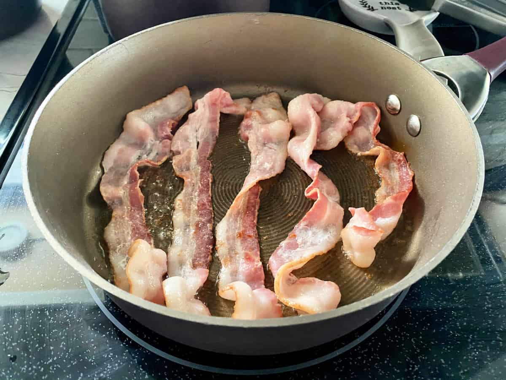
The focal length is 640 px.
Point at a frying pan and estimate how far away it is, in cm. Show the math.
Pixel: (281, 204)
Edges: (26, 144), (483, 180)
Size in pixels = sqrt((483 - 26)**2 + (180 - 144)**2) = 458 px
Physical size ~ 32.2 cm
Depth = focal length * physical size / size in pixels = 640 * 32.2 / 458 = 45.0 cm
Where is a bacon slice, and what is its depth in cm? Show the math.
Pixel: (195, 202)
Edges: (181, 310), (213, 89)
Size in pixels = sqrt((213 - 181)**2 + (310 - 89)**2) = 223 px
Physical size ~ 15.3 cm
Depth = focal length * physical size / size in pixels = 640 * 15.3 / 223 = 43.9 cm
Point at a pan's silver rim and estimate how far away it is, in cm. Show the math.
Pixel: (270, 321)
Edges: (28, 200), (475, 211)
Size in pixels = sqrt((475 - 28)**2 + (211 - 200)**2) = 447 px
Physical size ~ 23.0 cm
Depth = focal length * physical size / size in pixels = 640 * 23.0 / 447 = 32.9 cm
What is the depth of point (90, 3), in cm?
61.3
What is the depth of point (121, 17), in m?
0.51
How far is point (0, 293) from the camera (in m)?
0.40
